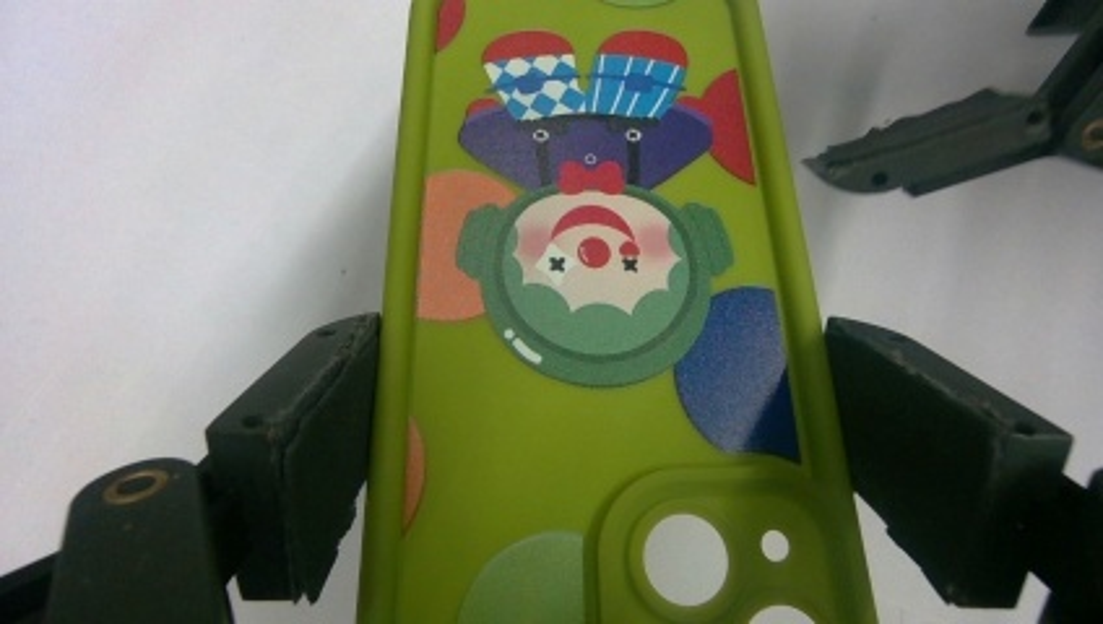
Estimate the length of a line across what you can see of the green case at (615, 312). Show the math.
Physical size ≈ 6.5 cm
Opposite edges: (386, 312), (818, 312)
Size in the image = 818 − 386 = 432 px
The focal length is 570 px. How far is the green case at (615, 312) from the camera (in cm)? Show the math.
Distance from the camera = focal length × physical size / size in the image = 570 × 6.5 / 432 = 8.6 cm
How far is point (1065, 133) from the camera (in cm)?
10.7
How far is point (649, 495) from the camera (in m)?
0.08
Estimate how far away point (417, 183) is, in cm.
9.3
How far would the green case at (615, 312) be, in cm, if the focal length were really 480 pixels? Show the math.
Distance from the camera = focal length × physical size / size in the image = 480 × 6.5 / 432 = 7.2 cm
